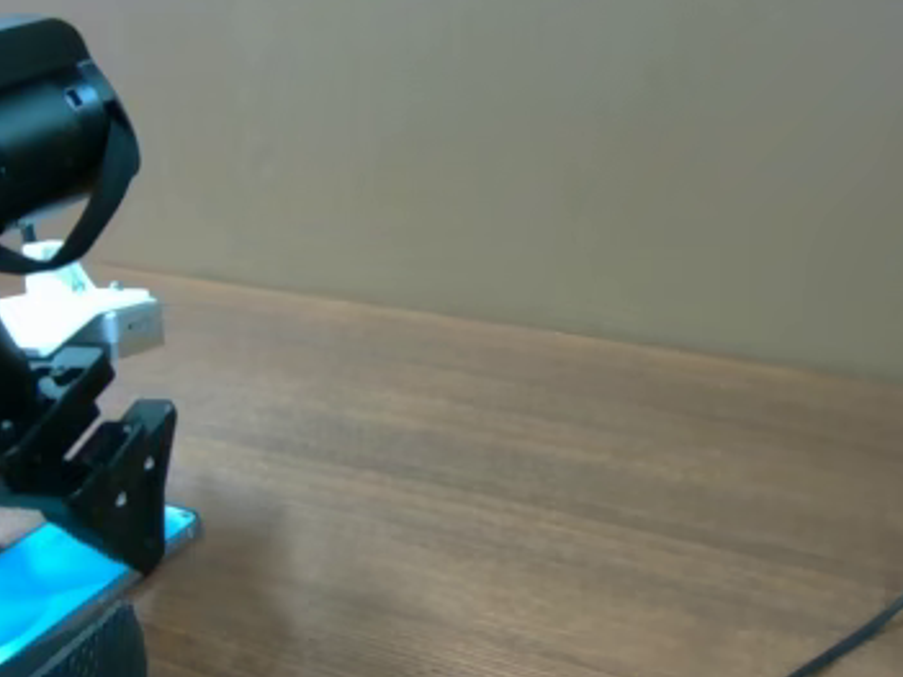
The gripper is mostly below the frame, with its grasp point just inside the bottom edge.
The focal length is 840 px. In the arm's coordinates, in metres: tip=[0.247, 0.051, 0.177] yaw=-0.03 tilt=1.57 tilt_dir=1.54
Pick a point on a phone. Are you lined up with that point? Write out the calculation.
Phone: at (32, 588)
Going straight down, the gripper lands: below the picture
Error right in the picture ≈ -0.219 m
Error up in the picture ≈ 0.213 m
Picture right, in the arm's axes = (cos(yaw), sin(yaw)) = (cos(-0.03), sin(-0.03)) = (1.000, -0.030)
Picture up, in the arm's axes = (-sin(yaw), cos(yaw)) = (0.030, 1.000)
Move = error right × picture right + error up × picture up = -0.219 × (1.000, -0.030) + 0.213 × (0.030, 1.000) = (-0.213, 0.220) m
Target = tip + move = (0.247, 0.051) + (-0.213, 0.220) = (0.034, 0.271) m
Distance to move = √((-0.213)² + 0.220²) = 0.306 m
Lined up (within 0.02 m)? 0.306 ≥ 0.02, so no
